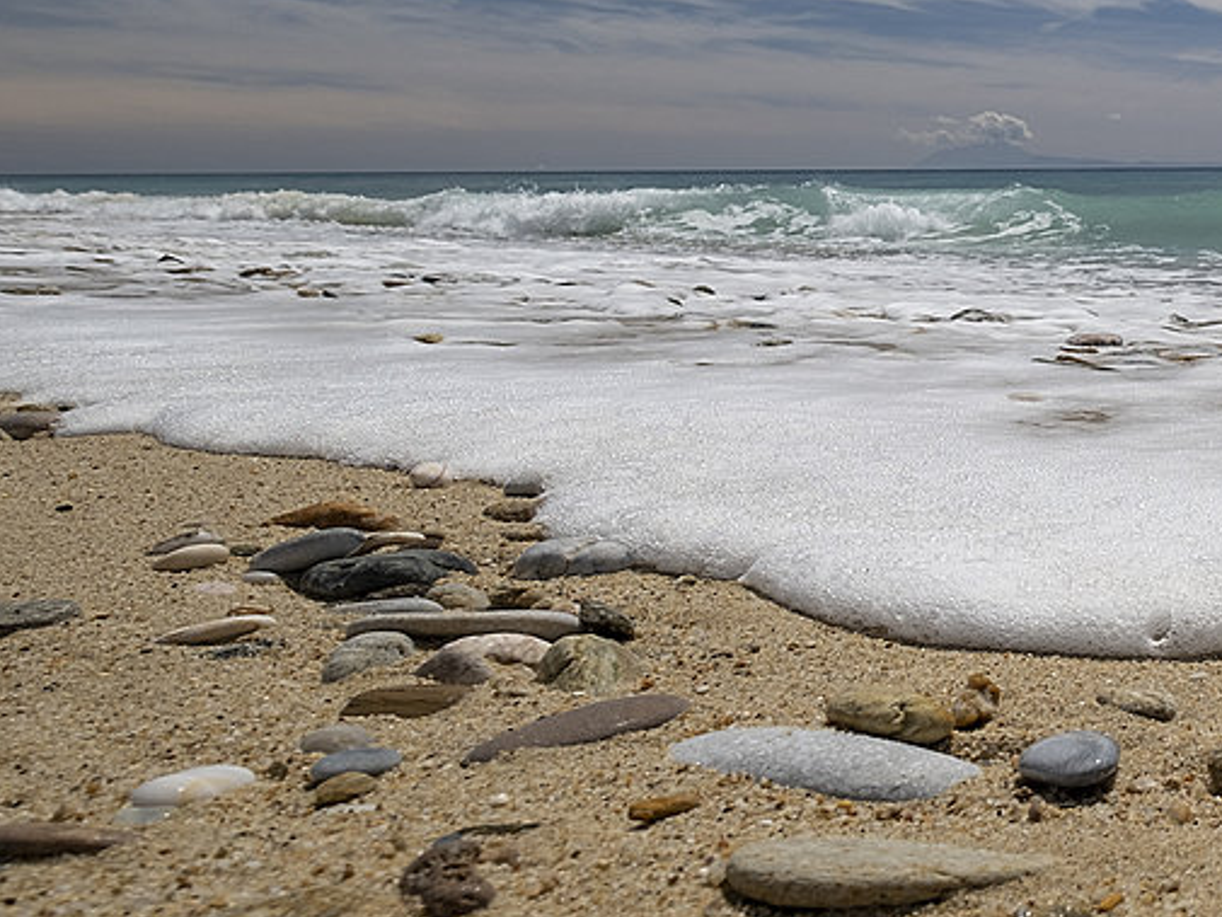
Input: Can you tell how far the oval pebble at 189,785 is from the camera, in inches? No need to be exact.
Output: Its depth is about 20 inches.
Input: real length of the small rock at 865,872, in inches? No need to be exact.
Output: I'd say 4 inches.
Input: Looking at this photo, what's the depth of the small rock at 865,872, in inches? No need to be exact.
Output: 18 inches.
